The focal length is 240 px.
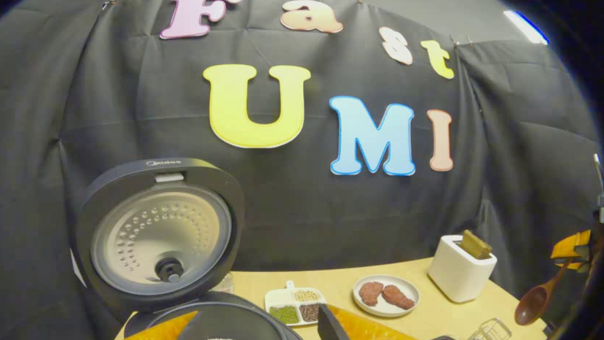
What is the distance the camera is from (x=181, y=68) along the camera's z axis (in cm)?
63.3

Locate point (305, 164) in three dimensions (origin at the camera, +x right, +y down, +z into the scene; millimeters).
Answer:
(13, -21, 764)

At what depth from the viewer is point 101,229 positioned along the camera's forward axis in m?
0.174

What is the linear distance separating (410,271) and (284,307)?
0.530 meters

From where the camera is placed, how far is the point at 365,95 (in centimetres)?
81.3

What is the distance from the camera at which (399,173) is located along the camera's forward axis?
86.0 centimetres

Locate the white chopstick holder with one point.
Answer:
(460, 268)

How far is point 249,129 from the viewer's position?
704 mm

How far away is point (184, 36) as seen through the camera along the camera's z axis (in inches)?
24.56

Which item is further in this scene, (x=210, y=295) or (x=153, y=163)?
(x=210, y=295)

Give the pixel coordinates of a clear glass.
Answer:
(489, 334)

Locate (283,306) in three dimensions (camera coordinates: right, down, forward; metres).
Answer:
(-0.034, 0.396, 0.507)

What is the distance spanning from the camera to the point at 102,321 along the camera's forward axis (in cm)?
48.9

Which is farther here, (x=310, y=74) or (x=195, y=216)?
(x=310, y=74)

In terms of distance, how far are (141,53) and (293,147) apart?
67.0cm

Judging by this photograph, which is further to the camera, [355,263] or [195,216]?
[355,263]

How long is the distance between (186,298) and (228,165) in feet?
1.568

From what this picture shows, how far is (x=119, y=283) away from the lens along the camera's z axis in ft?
0.658

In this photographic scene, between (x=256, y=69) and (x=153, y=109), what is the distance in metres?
0.364
